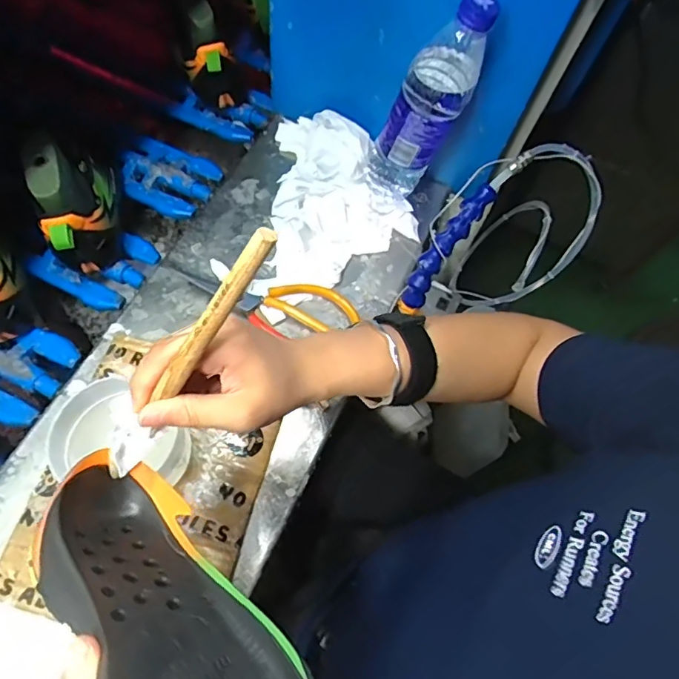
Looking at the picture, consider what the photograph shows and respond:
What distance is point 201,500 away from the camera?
44.1 centimetres

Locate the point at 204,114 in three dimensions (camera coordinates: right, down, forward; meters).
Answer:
(-0.183, -0.305, 0.701)

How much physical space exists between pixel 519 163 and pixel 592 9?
0.444ft

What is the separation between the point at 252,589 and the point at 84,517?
0.585 feet

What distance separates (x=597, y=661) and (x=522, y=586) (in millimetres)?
41

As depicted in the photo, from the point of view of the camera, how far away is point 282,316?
0.526 m

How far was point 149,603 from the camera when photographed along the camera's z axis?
10.27 inches

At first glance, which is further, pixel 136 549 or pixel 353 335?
pixel 353 335

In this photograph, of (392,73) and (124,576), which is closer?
(124,576)

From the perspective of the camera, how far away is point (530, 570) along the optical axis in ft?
0.767

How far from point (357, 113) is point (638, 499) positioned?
1.660 ft

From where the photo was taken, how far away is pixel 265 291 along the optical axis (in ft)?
1.766

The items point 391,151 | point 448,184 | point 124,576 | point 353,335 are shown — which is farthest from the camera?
point 448,184

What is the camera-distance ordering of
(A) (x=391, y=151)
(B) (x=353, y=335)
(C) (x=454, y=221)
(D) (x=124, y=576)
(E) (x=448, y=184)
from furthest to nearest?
(E) (x=448, y=184), (A) (x=391, y=151), (C) (x=454, y=221), (B) (x=353, y=335), (D) (x=124, y=576)

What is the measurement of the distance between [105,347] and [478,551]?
390 millimetres

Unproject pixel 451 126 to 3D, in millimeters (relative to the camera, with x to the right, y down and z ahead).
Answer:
(123, -234, 568)

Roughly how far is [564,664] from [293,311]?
380 mm

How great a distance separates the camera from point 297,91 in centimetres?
60.7

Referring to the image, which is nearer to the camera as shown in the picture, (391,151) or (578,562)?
(578,562)

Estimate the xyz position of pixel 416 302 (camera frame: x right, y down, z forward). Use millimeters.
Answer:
(80, -39, 537)

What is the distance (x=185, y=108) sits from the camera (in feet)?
2.317

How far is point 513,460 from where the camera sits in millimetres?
1117

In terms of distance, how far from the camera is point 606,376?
309mm
